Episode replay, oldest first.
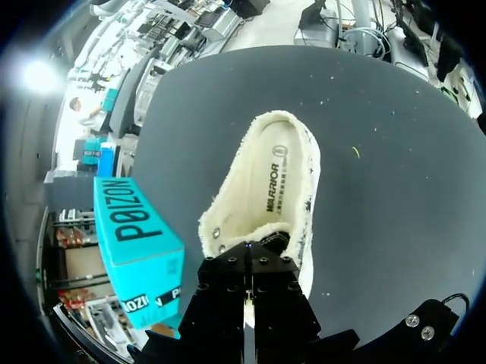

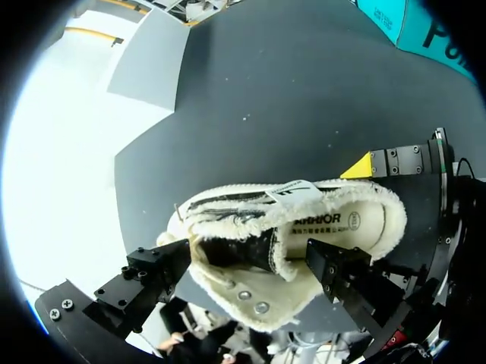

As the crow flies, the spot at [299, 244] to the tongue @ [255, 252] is 5.6 cm.
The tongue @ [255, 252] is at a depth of 11.2 cm.
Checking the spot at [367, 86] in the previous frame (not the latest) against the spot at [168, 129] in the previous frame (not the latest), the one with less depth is the spot at [367, 86] in the previous frame (not the latest).
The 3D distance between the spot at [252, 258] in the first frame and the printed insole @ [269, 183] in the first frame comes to 7.9 cm.
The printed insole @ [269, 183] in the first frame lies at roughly 15.1 cm from the camera.
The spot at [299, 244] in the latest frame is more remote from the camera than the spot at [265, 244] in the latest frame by 3.8 cm.
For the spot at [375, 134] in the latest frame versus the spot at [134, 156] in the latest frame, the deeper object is the spot at [134, 156] in the latest frame.
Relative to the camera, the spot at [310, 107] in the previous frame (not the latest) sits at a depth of 16.8 cm.
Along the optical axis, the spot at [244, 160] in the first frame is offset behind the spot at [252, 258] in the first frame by 5.9 cm.
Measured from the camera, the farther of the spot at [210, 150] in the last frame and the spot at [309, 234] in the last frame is the spot at [210, 150] in the last frame.
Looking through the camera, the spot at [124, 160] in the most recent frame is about 36.2 cm away.
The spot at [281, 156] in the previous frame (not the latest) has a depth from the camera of 14.8 cm.
